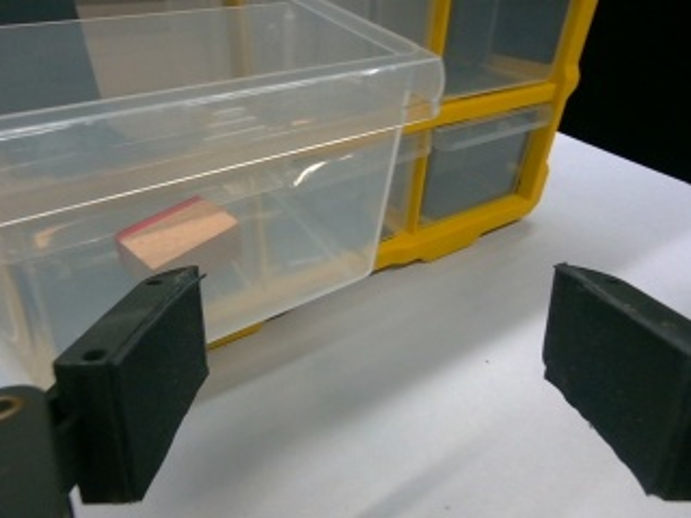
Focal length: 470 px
camera range to the surface at [668, 450] = 7.1 centimetres.
point-to-point distance the surface at [668, 450]–the surface at [346, 301] = 26.0 centimetres.
distance camera to the surface at [346, 301] = 32.6 centimetres.
spatial distance the surface at [538, 74] to the surface at [398, 352] = 22.4 centimetres.
depth reading for the surface at [398, 352] = 29.1 centimetres.
the surface at [538, 74] range from camera = 33.9 centimetres.
